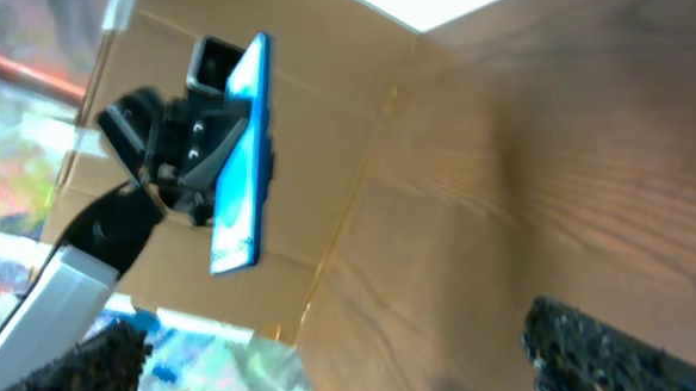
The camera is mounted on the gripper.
### Left or right of the claw is the phone? Format: JSON
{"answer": "left"}

### how far away is the phone from the camera in this shot
In m, please. Round it. Format: JSON
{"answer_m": 0.24}

